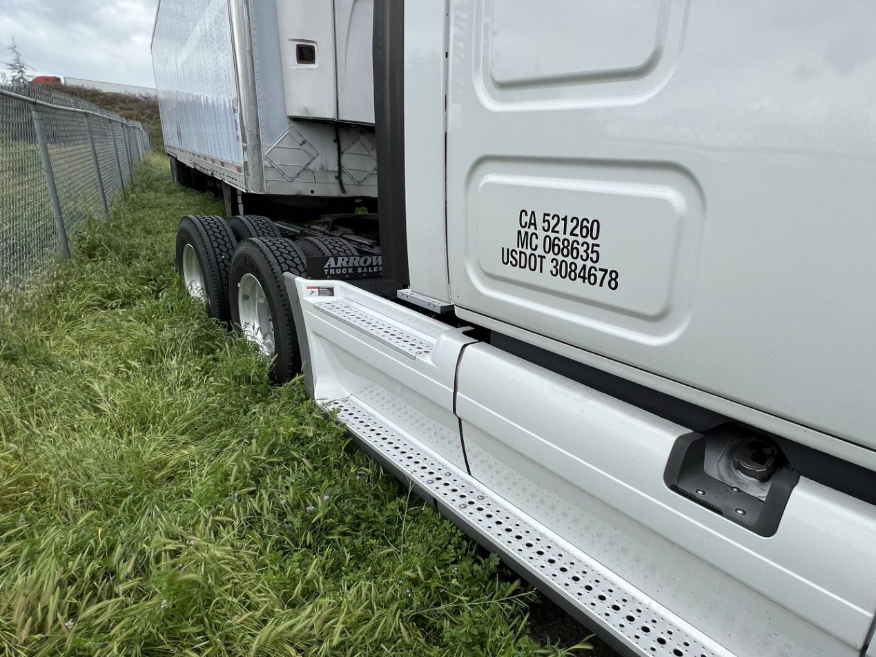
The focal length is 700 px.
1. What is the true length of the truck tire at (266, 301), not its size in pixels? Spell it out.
one hundred three centimetres
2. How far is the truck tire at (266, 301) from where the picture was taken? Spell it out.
four hundred ninety-five centimetres
